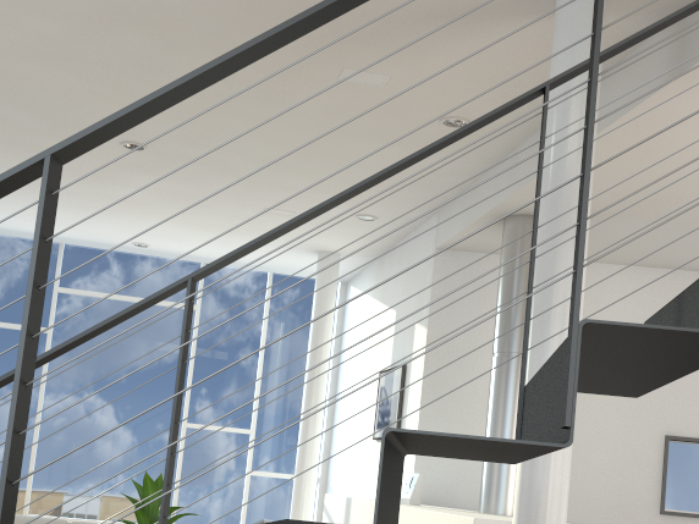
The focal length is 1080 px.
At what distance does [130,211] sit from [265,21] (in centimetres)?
316

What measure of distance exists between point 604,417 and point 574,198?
2.75m

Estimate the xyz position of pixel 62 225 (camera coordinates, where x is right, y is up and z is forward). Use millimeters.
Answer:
(-1877, 234, 7213)

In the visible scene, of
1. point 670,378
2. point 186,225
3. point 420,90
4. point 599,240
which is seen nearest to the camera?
point 670,378

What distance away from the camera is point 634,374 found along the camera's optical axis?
1.89 metres

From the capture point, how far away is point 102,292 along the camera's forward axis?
7846 mm

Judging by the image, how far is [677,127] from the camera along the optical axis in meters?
3.64

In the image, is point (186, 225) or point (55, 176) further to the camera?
point (186, 225)

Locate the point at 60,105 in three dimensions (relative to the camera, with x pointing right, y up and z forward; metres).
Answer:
(-1.24, 0.67, 4.78)

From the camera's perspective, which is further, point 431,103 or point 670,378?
point 431,103

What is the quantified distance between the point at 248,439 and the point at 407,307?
2227 mm

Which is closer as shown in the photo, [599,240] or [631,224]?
[631,224]

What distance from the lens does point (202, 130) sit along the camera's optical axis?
490cm

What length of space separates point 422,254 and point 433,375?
75 centimetres

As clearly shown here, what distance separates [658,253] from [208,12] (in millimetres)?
2743

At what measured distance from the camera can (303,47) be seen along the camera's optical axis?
12.7 ft

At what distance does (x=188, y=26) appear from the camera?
379 cm

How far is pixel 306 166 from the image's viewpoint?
529 cm

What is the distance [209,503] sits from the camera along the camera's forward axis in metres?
7.73

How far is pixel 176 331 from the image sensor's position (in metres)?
7.90

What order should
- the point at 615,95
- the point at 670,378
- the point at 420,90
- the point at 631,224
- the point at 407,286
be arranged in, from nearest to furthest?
1. the point at 670,378
2. the point at 615,95
3. the point at 420,90
4. the point at 631,224
5. the point at 407,286

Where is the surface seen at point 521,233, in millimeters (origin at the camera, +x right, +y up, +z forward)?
(777, 126, 4910)

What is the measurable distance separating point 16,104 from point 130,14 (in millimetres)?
1305
